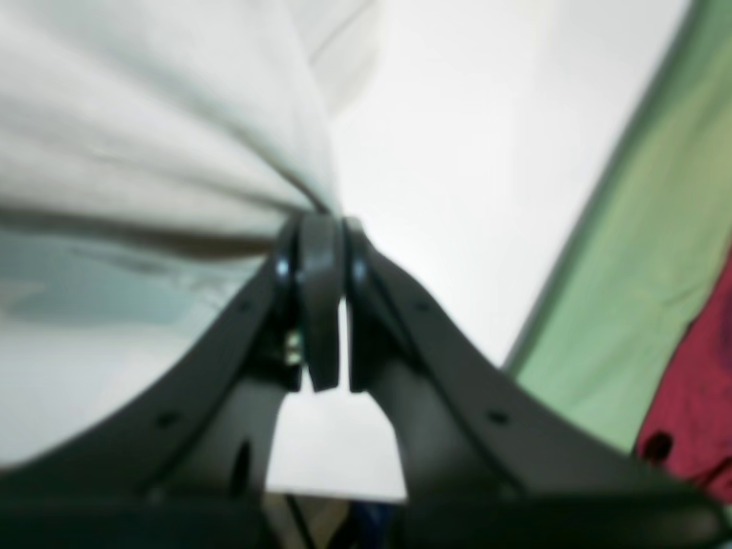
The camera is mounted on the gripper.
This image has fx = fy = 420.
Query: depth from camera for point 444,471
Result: About 6.6 cm.
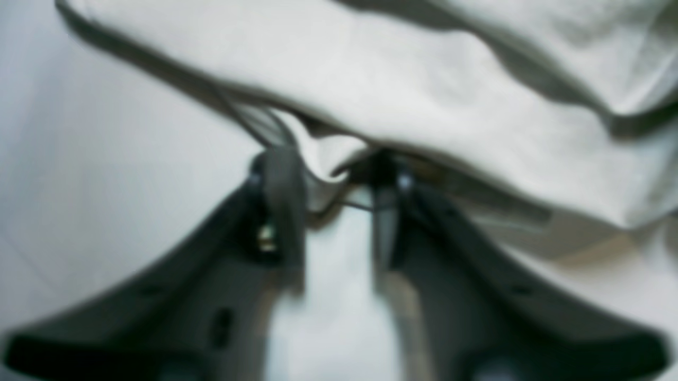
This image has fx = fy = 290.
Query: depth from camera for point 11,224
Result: About 12.7 cm.
